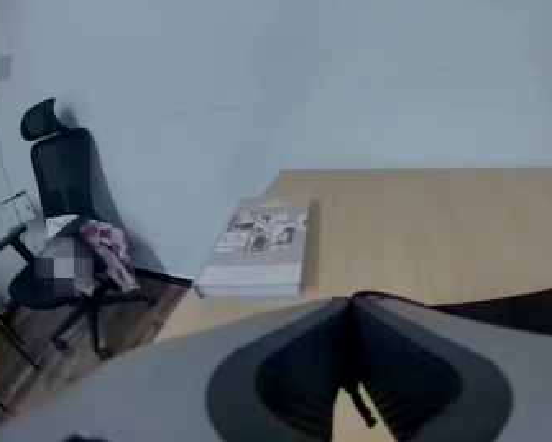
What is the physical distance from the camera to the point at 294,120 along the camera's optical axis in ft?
2.351

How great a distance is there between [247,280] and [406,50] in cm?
65.5

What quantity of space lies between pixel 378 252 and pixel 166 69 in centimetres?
90.0

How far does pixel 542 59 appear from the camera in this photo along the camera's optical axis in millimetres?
321

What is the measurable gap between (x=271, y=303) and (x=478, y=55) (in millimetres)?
760

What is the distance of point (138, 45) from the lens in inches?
30.24

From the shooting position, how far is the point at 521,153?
0.486 metres

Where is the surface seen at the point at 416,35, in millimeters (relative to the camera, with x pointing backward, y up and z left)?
(-450, 478, -339)

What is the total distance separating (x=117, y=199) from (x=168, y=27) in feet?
3.057

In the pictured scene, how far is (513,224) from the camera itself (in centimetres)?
35.2

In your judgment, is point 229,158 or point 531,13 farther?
point 229,158

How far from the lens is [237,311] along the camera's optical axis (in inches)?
14.73

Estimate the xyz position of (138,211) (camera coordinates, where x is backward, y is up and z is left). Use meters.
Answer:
(-1.277, 0.034, 0.711)

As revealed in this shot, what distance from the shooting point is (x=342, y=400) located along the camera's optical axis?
0.238 m

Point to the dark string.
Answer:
(370, 293)

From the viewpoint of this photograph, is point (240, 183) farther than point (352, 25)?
Yes

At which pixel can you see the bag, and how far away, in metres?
(510, 314), 0.232 metres

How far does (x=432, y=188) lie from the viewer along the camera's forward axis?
0.532m
